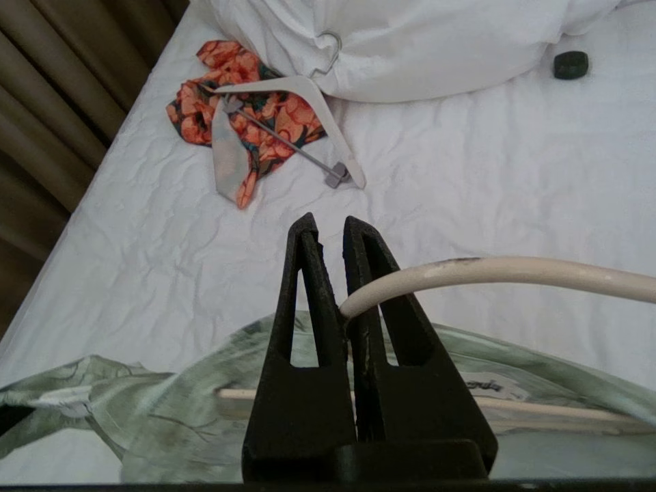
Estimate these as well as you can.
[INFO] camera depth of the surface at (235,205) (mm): 869
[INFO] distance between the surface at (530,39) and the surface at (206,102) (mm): 652
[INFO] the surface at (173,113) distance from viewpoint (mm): 983
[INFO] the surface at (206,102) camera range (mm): 971
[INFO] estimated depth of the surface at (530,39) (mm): 766
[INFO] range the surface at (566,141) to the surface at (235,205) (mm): 604
